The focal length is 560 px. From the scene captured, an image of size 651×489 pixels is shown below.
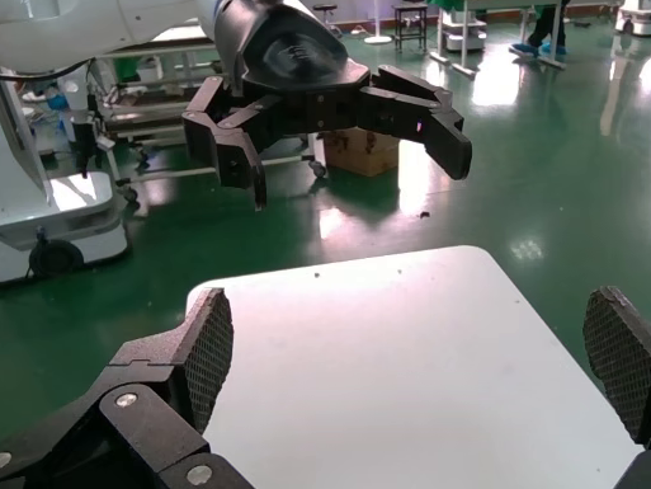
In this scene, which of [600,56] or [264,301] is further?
[600,56]

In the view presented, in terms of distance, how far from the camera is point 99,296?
237.5 centimetres

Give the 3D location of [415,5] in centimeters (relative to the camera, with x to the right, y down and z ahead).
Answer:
(101.6, -265.9, 624.0)

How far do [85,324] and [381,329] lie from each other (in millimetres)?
1661

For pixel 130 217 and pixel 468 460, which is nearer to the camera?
pixel 468 460

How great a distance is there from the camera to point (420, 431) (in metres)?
0.716

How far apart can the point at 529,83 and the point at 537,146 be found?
63.18 inches

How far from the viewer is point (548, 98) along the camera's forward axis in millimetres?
4336

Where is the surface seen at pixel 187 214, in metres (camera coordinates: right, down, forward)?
(-0.715, -0.155, 2.972)

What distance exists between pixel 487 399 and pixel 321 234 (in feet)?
6.392

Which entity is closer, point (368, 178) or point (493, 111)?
point (368, 178)

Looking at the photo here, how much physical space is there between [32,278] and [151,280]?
550 mm

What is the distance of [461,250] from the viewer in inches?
42.81

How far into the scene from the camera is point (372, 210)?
283.7 centimetres

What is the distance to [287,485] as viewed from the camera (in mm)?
664

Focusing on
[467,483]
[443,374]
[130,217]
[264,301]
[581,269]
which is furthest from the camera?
[130,217]

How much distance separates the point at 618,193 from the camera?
278.0 cm

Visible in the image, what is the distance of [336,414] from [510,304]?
1.230 feet

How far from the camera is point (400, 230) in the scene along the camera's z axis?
8.639ft

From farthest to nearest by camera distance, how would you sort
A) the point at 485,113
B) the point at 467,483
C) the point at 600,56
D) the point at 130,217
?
the point at 600,56, the point at 485,113, the point at 130,217, the point at 467,483

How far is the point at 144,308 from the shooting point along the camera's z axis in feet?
7.441

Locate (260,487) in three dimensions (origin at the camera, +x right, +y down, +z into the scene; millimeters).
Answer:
(-79, 296, 668)

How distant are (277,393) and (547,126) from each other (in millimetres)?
3514
